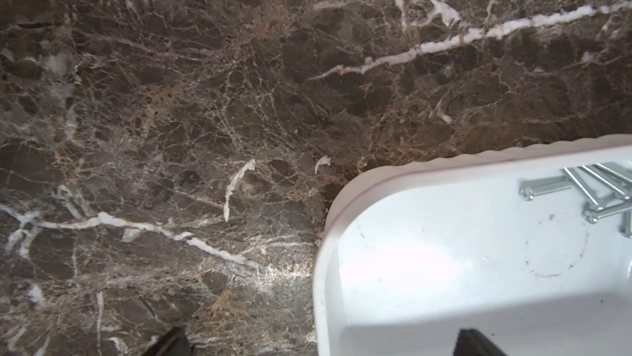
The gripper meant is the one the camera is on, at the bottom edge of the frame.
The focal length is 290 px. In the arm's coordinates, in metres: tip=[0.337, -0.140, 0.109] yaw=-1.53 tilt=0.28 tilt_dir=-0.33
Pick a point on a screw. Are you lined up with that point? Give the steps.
Screw: pixel (593, 216)
Spot straight below the gripper: (317, 289)
Error right in the picture ≈ 0.198 m
Error up in the picture ≈ 0.005 m
Picture right, in the arm's axes = (cos(yaw), sin(yaw)) = (cos(-1.53), sin(-1.53)) = (0.041, -0.999)
Picture up, in the arm's axes = (-sin(yaw), cos(yaw)) = (0.999, 0.041)
Move = error right * picture right + error up * picture up = 0.198 * (0.041, -0.999) + 0.005 * (0.999, 0.041) = (0.013, -0.198) m
Target = tip + move = (0.337, -0.140) + (0.013, -0.198) = (0.350, -0.338) m
Length of the move = sqrt(0.013^2 + (-0.198)^2) = 0.198 m
Lined up (within 0.02 m)? 0.198 >= 0.02, so no
